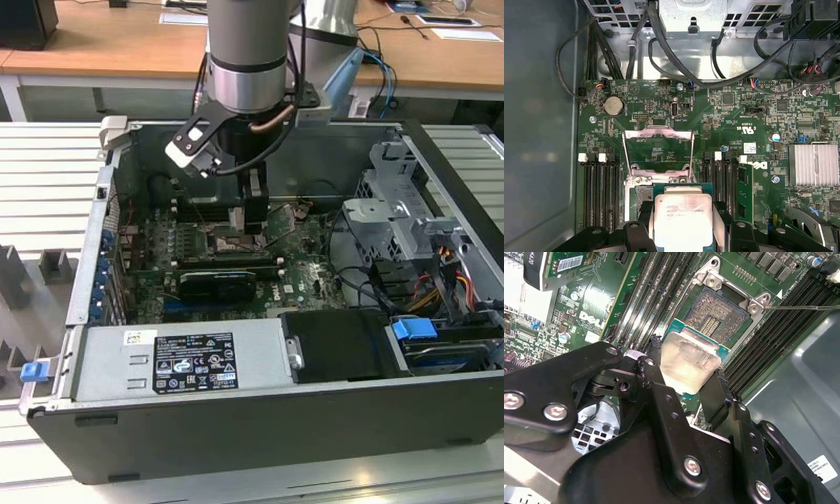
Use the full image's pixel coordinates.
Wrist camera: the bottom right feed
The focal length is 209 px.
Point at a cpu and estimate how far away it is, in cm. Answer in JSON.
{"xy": [690, 354], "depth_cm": 14.1}
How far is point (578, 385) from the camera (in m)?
0.08
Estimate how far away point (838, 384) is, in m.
0.16
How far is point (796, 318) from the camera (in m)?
0.19
